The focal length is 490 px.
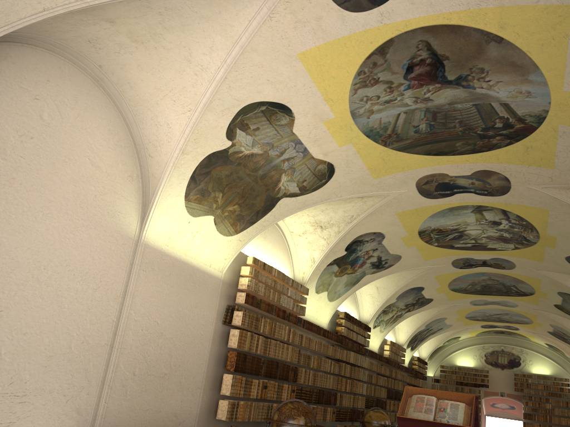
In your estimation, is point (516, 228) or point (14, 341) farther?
point (516, 228)

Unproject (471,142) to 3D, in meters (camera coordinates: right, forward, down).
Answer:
(4.26, 11.27, -1.86)

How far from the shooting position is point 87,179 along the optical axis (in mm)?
8875

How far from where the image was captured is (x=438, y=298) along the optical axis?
25571 millimetres

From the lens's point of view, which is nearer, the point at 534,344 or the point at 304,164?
the point at 304,164

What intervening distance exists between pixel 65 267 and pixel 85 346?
1.50 m

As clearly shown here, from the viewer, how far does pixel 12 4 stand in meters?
6.41

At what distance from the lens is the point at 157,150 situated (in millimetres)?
9878

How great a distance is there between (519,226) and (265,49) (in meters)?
10.8

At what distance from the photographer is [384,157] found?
40.0 feet

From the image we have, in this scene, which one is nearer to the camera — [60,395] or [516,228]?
[60,395]

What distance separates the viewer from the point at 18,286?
25.0 feet

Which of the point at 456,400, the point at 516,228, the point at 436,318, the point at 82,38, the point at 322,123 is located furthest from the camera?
the point at 436,318

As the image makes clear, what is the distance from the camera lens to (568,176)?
1139 cm

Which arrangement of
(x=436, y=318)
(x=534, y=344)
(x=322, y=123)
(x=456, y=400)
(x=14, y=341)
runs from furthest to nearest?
(x=534, y=344)
(x=436, y=318)
(x=322, y=123)
(x=456, y=400)
(x=14, y=341)

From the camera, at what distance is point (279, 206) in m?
12.9

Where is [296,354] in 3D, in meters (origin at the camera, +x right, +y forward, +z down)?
(0.35, 15.34, 4.10)

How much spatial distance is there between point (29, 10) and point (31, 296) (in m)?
4.24

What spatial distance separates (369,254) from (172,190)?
374 inches

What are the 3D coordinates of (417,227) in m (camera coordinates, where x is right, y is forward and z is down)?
(4.43, 16.53, 0.13)

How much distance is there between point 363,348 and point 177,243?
13.3 metres

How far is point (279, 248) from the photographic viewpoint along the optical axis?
52.1 ft

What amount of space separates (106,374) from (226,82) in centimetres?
583
